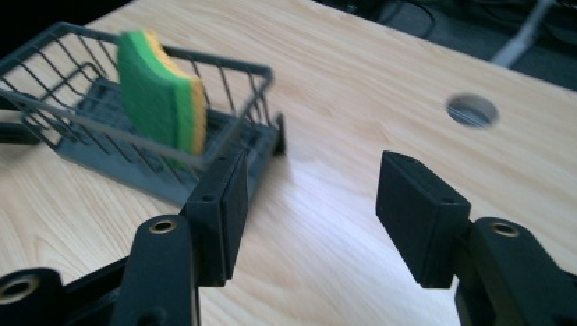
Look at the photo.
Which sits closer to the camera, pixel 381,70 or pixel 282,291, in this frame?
pixel 282,291
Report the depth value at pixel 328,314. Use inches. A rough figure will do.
8
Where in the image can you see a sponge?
160,102
